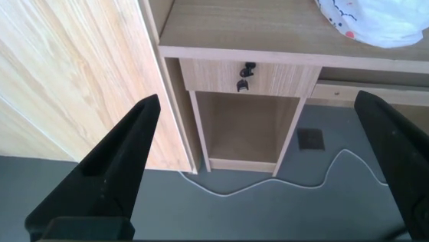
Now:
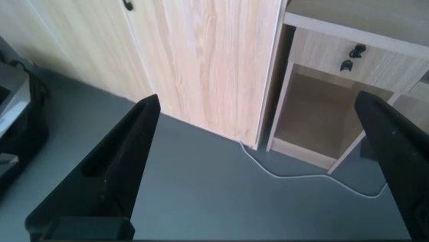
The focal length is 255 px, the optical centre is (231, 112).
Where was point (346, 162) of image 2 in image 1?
[286, 160]
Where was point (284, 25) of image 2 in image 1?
[166, 58]
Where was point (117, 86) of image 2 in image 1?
[17, 149]
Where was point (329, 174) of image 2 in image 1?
[274, 176]
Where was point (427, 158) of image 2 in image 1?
on the gripper
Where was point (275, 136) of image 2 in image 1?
[210, 157]
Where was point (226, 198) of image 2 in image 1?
[175, 236]
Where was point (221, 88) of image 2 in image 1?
hidden
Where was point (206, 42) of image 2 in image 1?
[90, 89]
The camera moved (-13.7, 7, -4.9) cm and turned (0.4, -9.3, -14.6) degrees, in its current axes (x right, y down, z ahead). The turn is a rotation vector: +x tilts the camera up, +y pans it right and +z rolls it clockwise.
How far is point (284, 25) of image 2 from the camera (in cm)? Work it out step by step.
Same point in image 1: (166, 58)
Lens distortion: small
Without the rotation = (166, 58) rotated by (-0.4, 9.3, 14.6) degrees = (223, 52)
Disparity in x = 223 − 284 = -61 px
Pixels from centre = 223 − 231 = -8 px
Depth = (focal length × move right − pixels from centre × move ahead) ÷ disparity = (255 × (-13.7) − (-8) × (-4.9)) ÷ (-61) = (-3493.5 − 39.2) ÷ (-61) = -3532.7 ÷ (-61) = 57.9 cm
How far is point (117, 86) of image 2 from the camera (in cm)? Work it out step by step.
Same point in image 1: (17, 149)
Lens distortion: small
Without the rotation = (17, 149) rotated by (-0.4, 9.3, 14.6) degrees = (77, 102)
Disparity in x = 77 − 117 = -40 px
Pixels from centre = 77 − 231 = -154 px
Depth = (focal length × move right − pixels from centre × move ahead) ÷ disparity = (255 × (-13.7) − (-154) × (-4.9)) ÷ (-40) = (-3493.5 − 754.6) ÷ (-40) = -4248.1 ÷ (-40) = 106.2 cm
